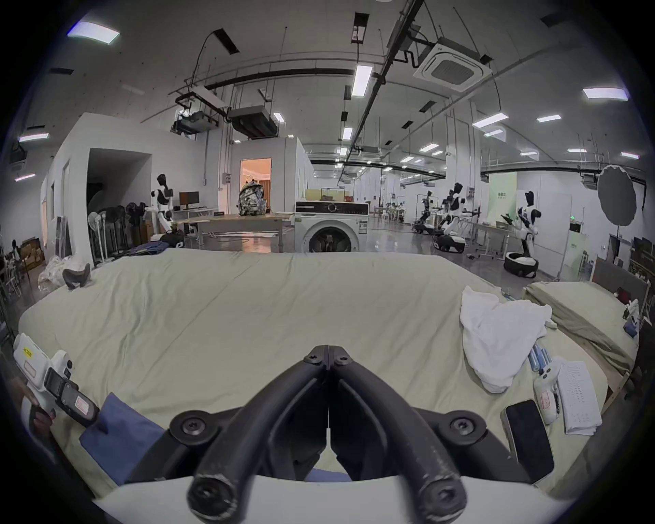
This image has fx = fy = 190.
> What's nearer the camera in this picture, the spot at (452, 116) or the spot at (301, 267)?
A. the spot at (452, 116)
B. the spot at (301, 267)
B
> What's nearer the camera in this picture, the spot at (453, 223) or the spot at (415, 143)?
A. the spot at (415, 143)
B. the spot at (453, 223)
B
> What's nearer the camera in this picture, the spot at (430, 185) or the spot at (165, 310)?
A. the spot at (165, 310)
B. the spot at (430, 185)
A
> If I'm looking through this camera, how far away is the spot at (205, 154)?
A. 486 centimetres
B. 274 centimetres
A
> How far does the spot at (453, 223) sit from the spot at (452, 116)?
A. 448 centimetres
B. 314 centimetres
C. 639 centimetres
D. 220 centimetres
A
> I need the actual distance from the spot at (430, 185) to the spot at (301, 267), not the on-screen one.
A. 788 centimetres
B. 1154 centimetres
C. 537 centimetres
A
